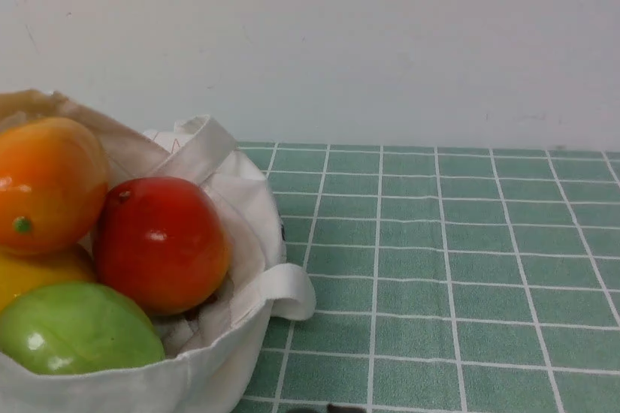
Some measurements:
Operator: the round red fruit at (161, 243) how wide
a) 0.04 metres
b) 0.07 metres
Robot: b)
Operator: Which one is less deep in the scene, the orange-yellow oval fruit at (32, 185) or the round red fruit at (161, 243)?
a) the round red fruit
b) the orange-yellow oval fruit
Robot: b)
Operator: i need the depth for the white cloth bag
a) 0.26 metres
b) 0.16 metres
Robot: a)
